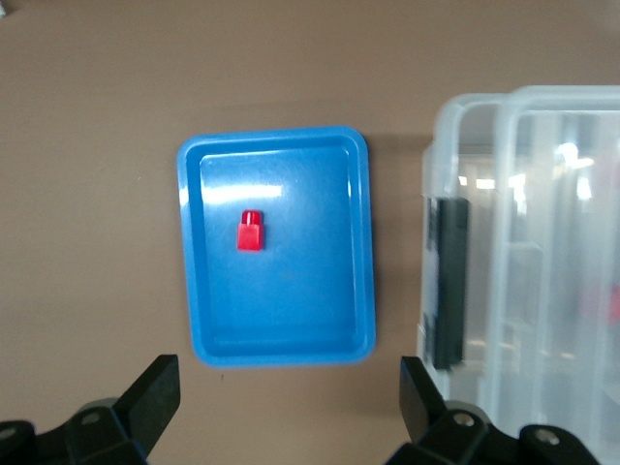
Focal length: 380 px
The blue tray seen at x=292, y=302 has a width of 263 mm.
